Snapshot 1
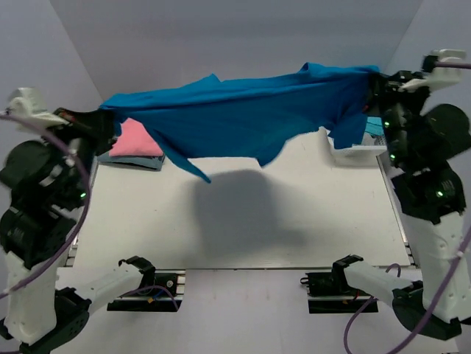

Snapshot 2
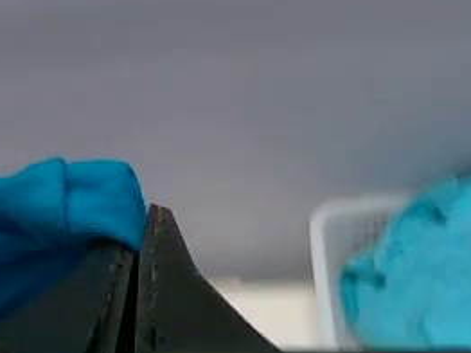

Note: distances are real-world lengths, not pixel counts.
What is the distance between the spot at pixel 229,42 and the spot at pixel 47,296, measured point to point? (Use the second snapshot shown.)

599 mm

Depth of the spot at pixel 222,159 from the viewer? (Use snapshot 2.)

768 mm

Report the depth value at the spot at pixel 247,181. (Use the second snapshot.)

788 mm

